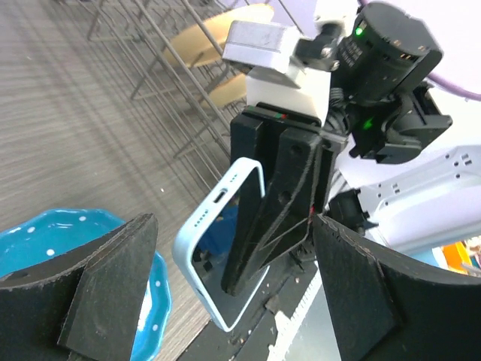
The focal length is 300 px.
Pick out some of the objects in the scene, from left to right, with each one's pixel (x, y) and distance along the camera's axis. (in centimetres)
1. blue plate: [50, 234], 31.2 cm
2. metal wire dish rack: [111, 12], 53.7 cm
3. beige plate: [192, 45], 42.7 cm
4. white smartphone: [218, 187], 16.3 cm
5. beige plate: [234, 89], 41.9 cm

